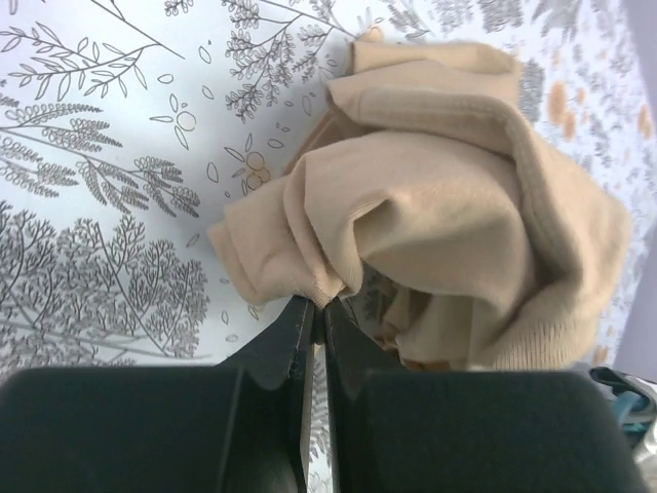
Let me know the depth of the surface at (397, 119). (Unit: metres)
Roughly 0.168 m.
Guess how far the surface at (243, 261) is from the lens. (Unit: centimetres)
Roughly 14.6 cm.
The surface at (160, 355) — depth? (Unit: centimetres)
Roughly 17.9 cm.
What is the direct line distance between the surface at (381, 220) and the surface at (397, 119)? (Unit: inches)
Roughly 2.4 in.
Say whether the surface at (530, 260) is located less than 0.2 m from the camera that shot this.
Yes.
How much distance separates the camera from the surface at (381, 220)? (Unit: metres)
Roughly 0.130 m.
